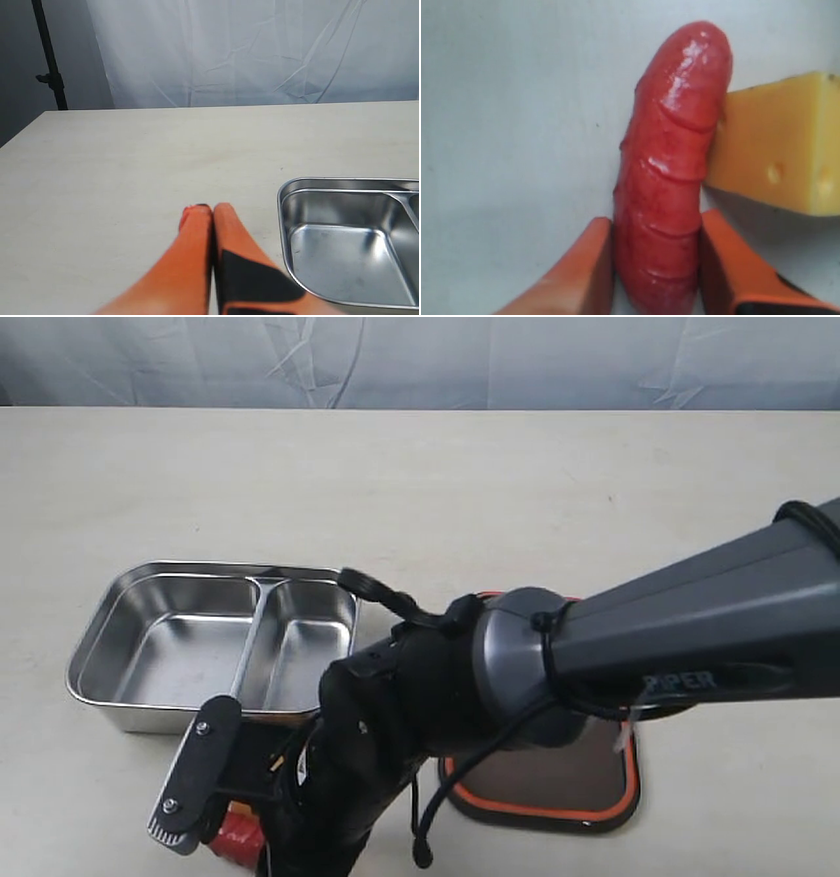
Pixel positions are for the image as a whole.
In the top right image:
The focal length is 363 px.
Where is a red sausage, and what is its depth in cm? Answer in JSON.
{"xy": [673, 130], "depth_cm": 10.3}
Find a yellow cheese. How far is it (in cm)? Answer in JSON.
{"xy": [795, 146], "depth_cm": 9.1}
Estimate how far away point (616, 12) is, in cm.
13.4
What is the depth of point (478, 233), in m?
0.131
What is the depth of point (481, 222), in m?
0.131
